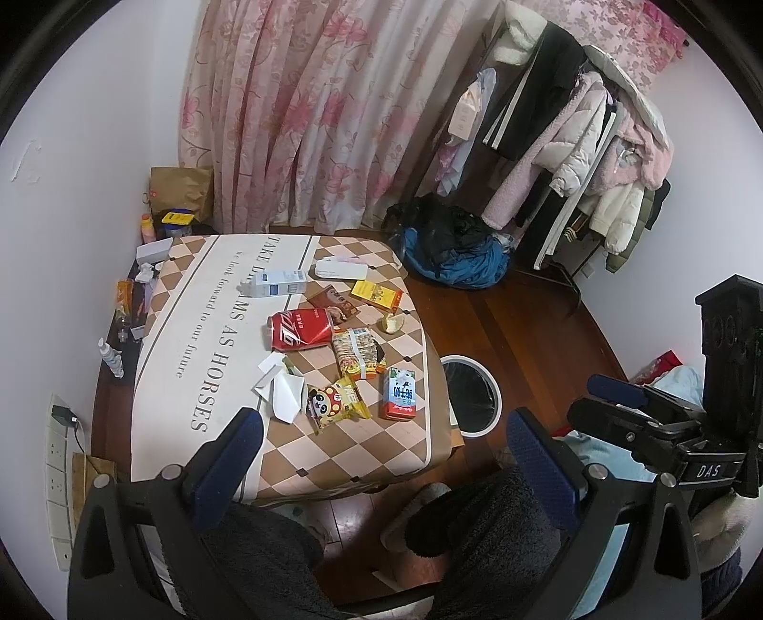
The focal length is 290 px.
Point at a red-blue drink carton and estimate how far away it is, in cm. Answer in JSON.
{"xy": [400, 393], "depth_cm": 46.8}
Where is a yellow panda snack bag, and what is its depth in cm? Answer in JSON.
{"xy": [336, 403], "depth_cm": 41.2}
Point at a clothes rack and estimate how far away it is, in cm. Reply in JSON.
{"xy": [572, 133], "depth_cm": 79.1}
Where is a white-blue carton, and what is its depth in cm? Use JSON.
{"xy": [274, 284], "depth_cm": 52.4}
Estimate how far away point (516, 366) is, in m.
1.27
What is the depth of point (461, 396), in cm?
88.8
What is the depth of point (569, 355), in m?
1.47
